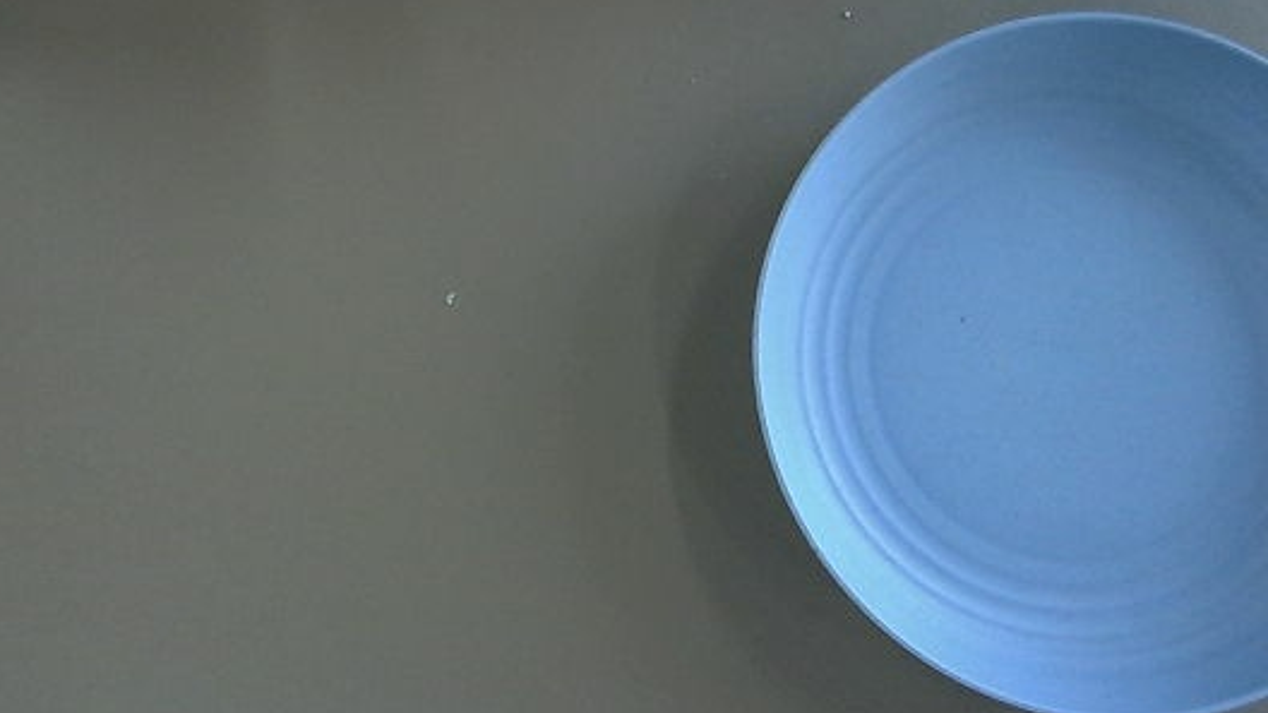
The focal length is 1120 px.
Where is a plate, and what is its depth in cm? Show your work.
Position in the image: (1014, 296)
Endpoints: (1011, 25), (1011, 702)
Size in the image = 702 - 25 = 677 px
Actual size ≈ 21.6 cm
Distance = focal length * actual size / size in the image = 1120 * 21.6 / 677 = 35.7 cm
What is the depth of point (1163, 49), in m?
0.367
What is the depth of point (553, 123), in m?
0.391
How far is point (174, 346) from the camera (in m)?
0.383
